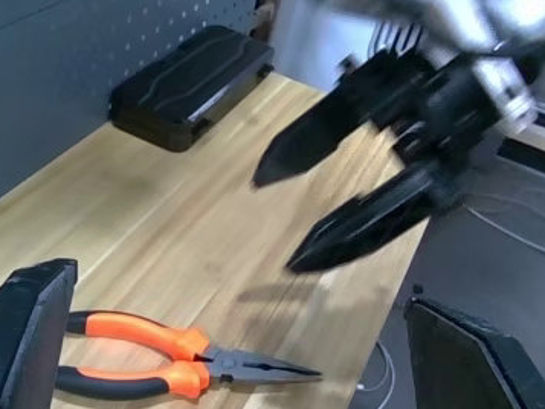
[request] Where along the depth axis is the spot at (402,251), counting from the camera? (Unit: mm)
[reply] 492mm.
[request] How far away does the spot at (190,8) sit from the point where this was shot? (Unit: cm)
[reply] 62.4cm.
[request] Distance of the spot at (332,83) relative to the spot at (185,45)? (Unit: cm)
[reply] 42.2cm.
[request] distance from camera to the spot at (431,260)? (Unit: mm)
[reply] 1518mm.
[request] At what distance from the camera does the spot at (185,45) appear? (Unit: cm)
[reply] 62.3cm.
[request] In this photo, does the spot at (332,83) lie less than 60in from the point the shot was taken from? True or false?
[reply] True.
